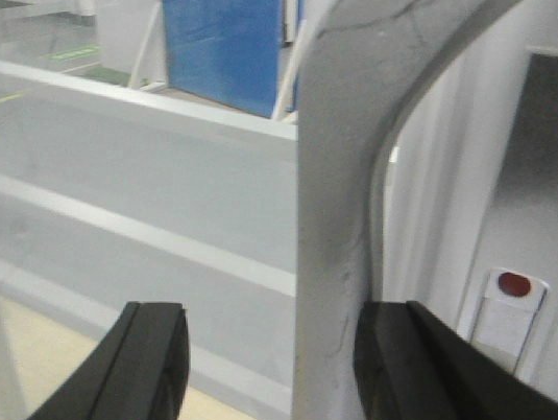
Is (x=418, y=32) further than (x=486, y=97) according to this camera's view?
No

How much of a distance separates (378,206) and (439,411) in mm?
50

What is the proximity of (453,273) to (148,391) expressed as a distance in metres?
0.204

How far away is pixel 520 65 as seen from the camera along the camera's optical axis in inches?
7.57

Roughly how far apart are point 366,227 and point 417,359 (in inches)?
1.36

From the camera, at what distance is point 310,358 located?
0.134m

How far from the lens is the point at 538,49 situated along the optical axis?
187mm

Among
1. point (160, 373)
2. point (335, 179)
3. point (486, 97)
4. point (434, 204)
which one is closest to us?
point (160, 373)

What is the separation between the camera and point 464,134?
0.218 m

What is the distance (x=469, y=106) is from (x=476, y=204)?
1.82 inches

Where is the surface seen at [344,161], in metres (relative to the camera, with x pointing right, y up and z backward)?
(0.014, 0.010, -0.109)

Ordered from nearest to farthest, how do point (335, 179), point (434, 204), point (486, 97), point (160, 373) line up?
point (160, 373), point (335, 179), point (486, 97), point (434, 204)

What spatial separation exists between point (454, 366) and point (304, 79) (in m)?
0.060

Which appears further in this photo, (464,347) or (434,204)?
(434,204)

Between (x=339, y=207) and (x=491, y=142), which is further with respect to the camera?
(x=491, y=142)

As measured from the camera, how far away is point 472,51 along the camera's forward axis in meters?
0.201

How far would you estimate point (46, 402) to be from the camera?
0.081 m

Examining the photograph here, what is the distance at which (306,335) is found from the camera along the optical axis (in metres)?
0.132

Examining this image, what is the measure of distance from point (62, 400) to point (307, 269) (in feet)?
0.211

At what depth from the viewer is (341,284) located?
0.124 m

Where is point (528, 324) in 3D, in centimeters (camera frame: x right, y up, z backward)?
(11.8, -5.4, -25.0)

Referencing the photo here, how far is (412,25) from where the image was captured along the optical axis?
8.8 centimetres

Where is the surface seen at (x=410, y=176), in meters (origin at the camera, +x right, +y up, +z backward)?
(0.060, 0.016, -0.239)
